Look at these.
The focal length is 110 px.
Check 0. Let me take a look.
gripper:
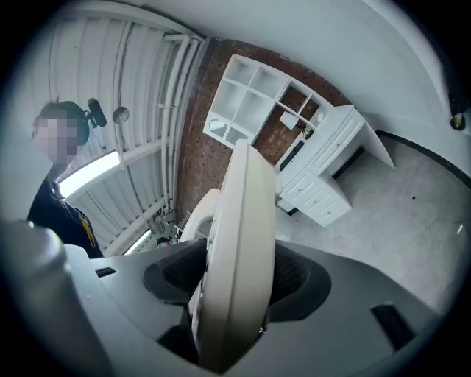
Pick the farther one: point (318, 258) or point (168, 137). point (168, 137)
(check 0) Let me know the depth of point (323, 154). 70.0cm
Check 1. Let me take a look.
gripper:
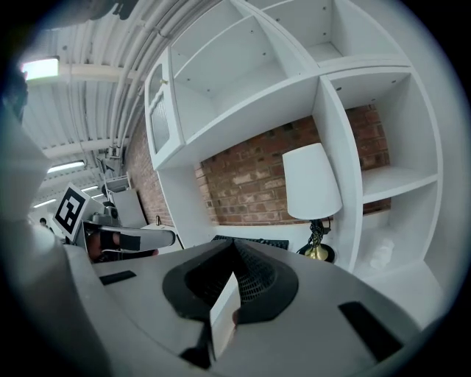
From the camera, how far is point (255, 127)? 36.3cm
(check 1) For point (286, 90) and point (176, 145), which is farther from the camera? point (176, 145)
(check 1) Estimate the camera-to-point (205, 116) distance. 45.2cm
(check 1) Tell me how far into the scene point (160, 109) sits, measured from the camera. 38.4cm
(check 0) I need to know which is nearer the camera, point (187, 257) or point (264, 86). point (187, 257)
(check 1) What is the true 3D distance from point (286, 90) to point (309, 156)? 15.5cm
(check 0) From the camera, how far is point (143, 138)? 149.6cm
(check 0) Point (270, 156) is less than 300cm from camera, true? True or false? true
